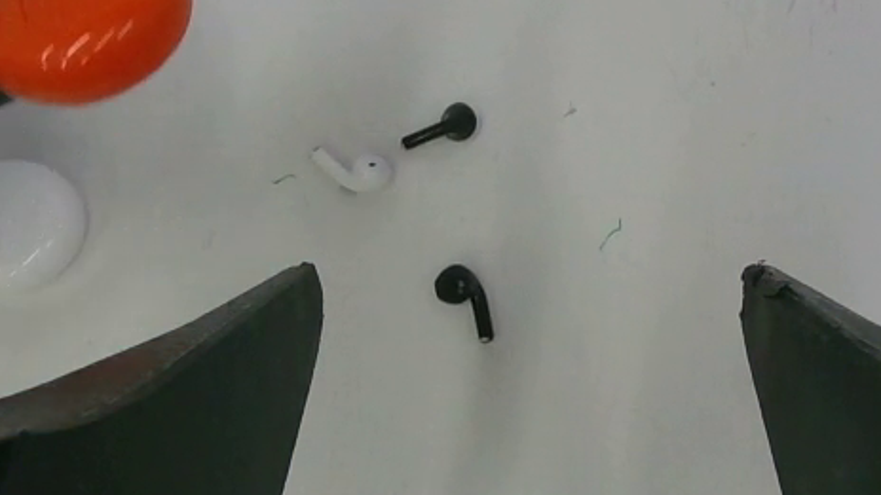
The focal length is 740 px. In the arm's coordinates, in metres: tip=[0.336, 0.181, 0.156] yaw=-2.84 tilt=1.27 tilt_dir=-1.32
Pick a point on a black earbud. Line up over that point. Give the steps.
Black earbud: pixel (456, 287)
Going straight down, the gripper lands at: (475, 379)
Offset right in the picture ≈ -0.008 m
Offset up in the picture ≈ 0.034 m
Picture right, in the arm's axes = (cos(yaw), sin(yaw)) = (cos(-2.84), sin(-2.84)) = (-0.955, -0.297)
Picture up, in the arm's axes = (-sin(yaw), cos(yaw)) = (0.297, -0.955)
Move = offset right * picture right + offset up * picture up = -0.008 * (-0.955, -0.297) + 0.034 * (0.297, -0.955) = (0.018, -0.030) m
Goal = tip + move = (0.336, 0.181) + (0.018, -0.030) = (0.354, 0.151) m
Length of the move = sqrt(0.018^2 + (-0.030)^2) = 0.035 m
Lined up before the move (within 0.02 m)? 0.035 >= 0.02, so no
